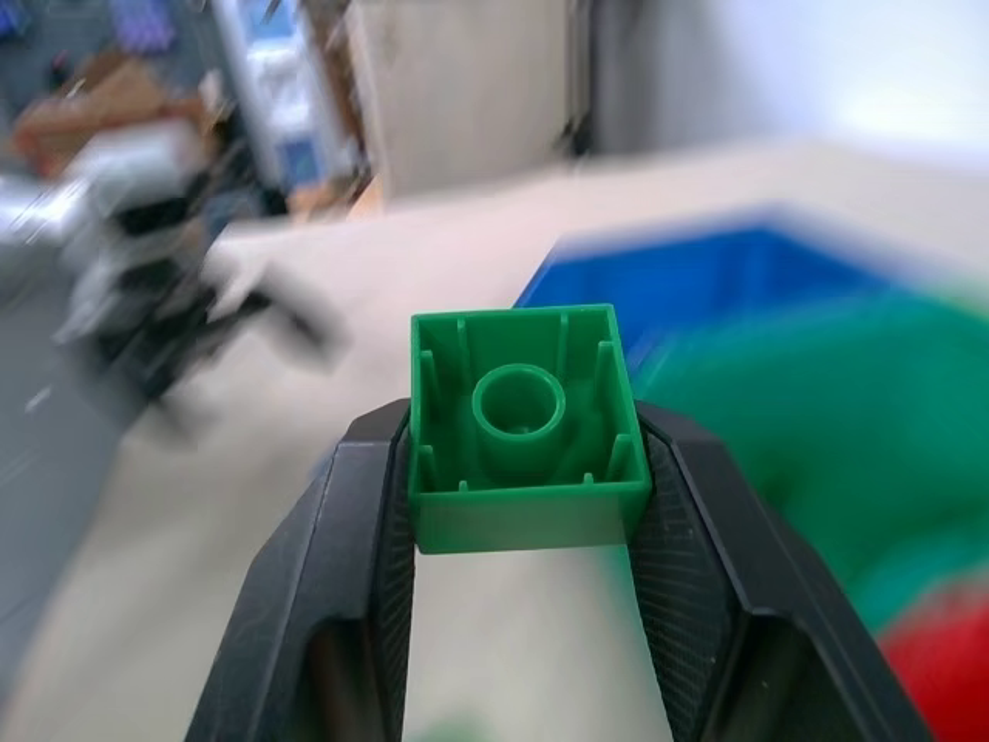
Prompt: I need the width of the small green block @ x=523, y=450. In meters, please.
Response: Approximately 0.031 m.

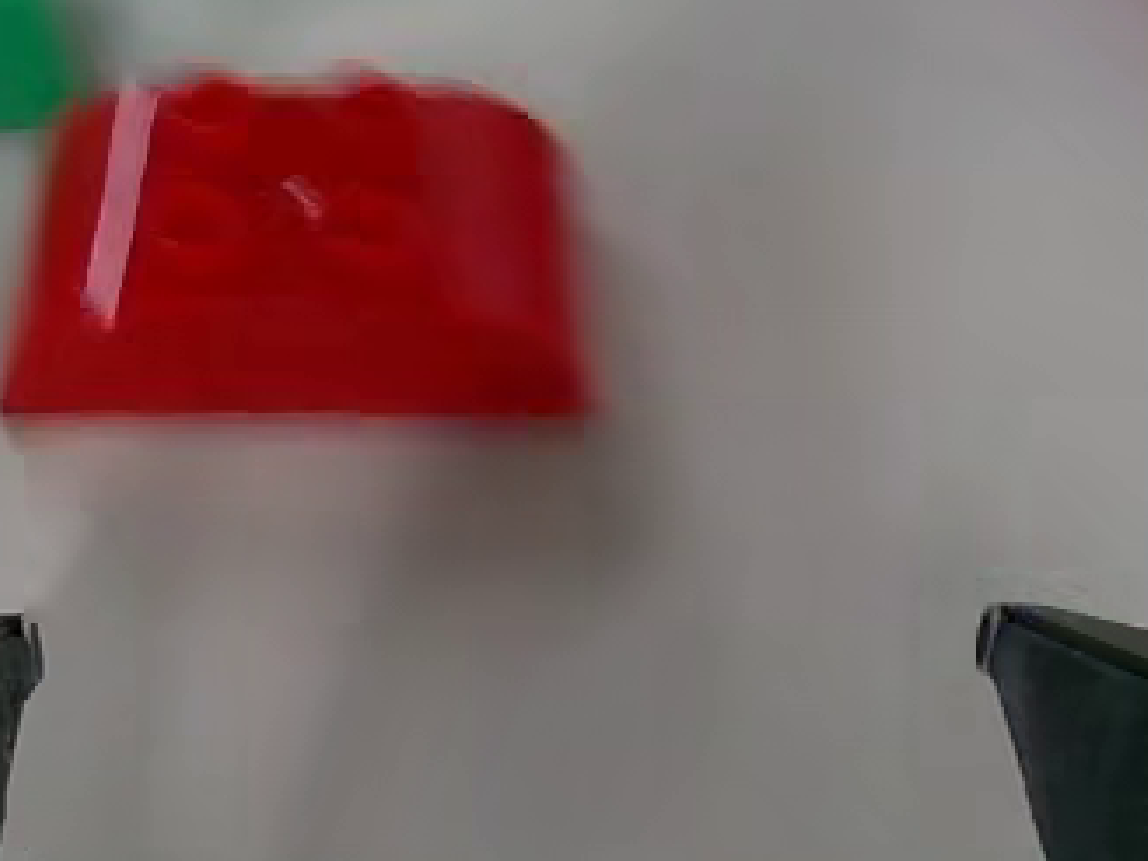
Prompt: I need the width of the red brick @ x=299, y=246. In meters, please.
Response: Approximately 0.034 m.

